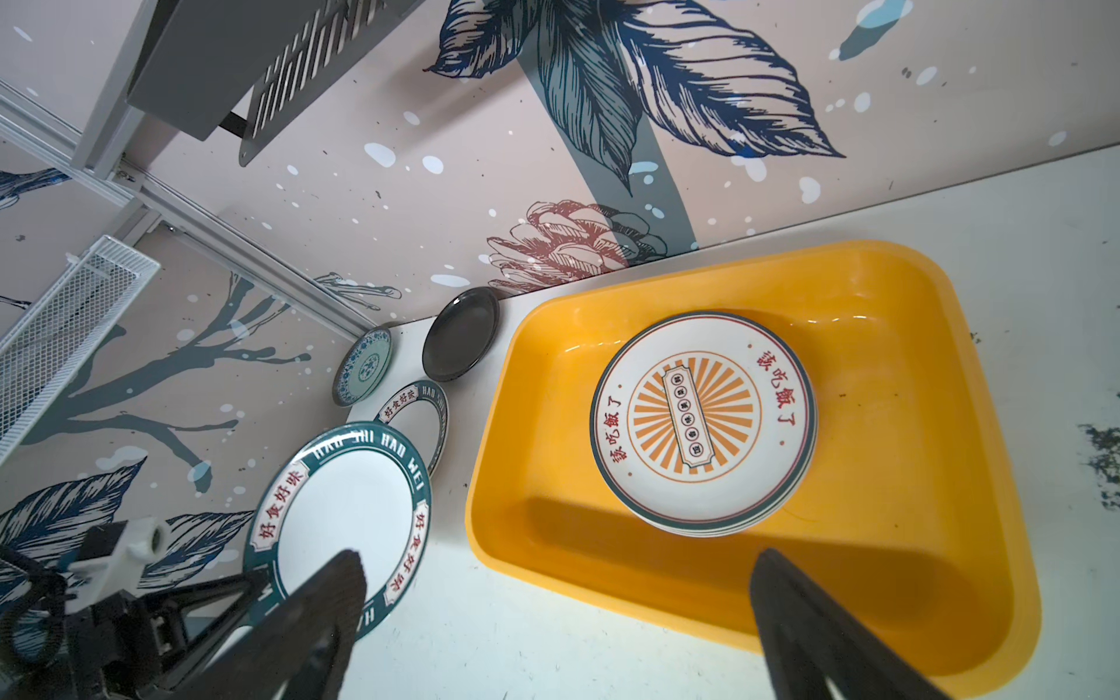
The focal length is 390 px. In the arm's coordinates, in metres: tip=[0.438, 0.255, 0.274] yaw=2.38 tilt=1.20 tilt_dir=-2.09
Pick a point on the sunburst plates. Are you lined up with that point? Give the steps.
Sunburst plates: at (703, 417)
Going straight down, the gripper lands at: (734, 623)
Gap right in the image ≈ 0.004 m
Gap up in the image ≈ 0.135 m
Image right, in the arm's axes = (cos(yaw), sin(yaw)) = (cos(2.38), sin(2.38)) = (-0.724, 0.690)
Image up, in the arm's axes = (-sin(yaw), cos(yaw)) = (-0.690, -0.724)
Move = gap right × image right + gap up × image up = 0.004 × (-0.724, 0.690) + 0.135 × (-0.690, -0.724) = (-0.096, -0.095) m
Target = tip + move = (0.438, 0.255) + (-0.096, -0.095) = (0.342, 0.160) m
Distance to move = √((-0.096)² + (-0.095)²) = 0.135 m
Lined up (within 0.02 m)? 0.135 ≥ 0.02, so no
